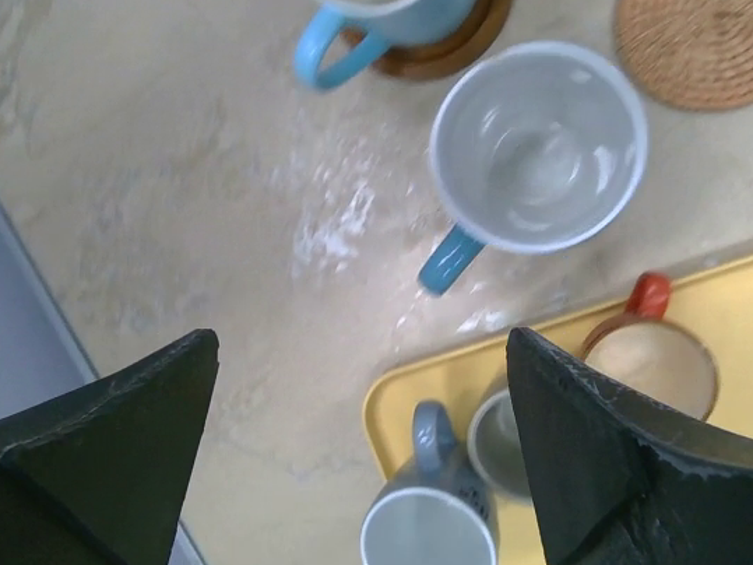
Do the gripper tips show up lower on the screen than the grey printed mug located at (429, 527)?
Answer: no
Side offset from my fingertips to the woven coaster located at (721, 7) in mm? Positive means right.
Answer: 184
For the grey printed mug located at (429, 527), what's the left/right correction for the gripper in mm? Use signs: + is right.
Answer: 27
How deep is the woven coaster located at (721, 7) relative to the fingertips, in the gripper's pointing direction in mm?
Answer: 202
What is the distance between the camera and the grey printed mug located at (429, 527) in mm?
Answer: 271
